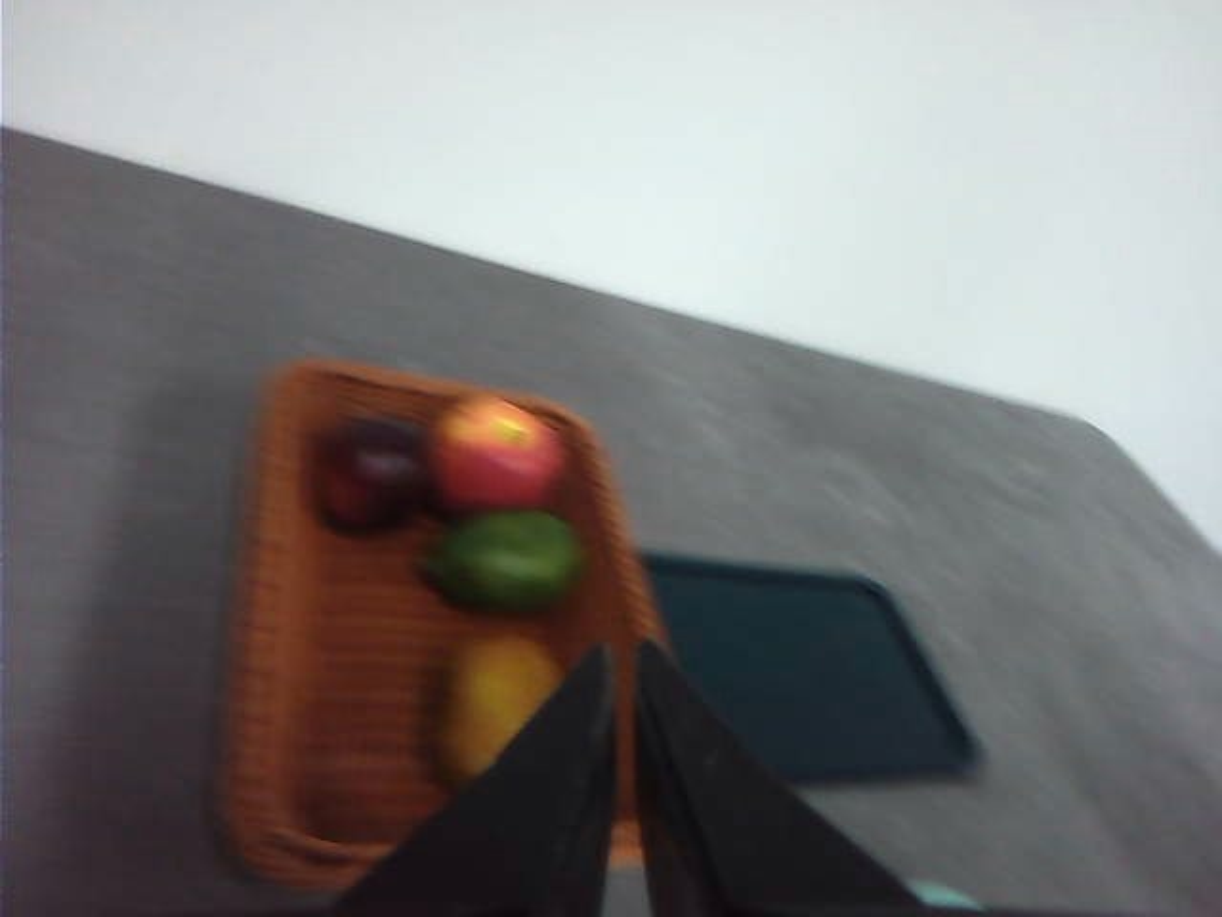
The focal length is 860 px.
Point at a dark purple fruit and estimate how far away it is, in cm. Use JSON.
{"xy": [367, 469], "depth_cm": 44.6}
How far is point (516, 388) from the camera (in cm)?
66.6
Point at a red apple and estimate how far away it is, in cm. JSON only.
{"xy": [499, 453], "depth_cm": 47.4}
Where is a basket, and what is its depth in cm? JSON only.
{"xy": [327, 633], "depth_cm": 42.0}
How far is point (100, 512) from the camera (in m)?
0.430
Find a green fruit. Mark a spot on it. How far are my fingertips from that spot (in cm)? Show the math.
Where the fingertips would meet: pixel (632, 667), depth ≈ 12.3 cm
Green fruit: pixel (506, 558), depth ≈ 44.5 cm
Ahead = object depth - fingertip depth = 44.5 - 12.3 = 32.2 cm
Right of the fingertips ≈ -6.2 cm
Down from the fingertips ≈ 2.1 cm
Distance = sqrt(ahead^2 + right^2 + down^2) = sqrt(32.2^2 + (-6.2)^2 + 2.1^2) = 32.9 cm
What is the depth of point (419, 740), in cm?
39.8
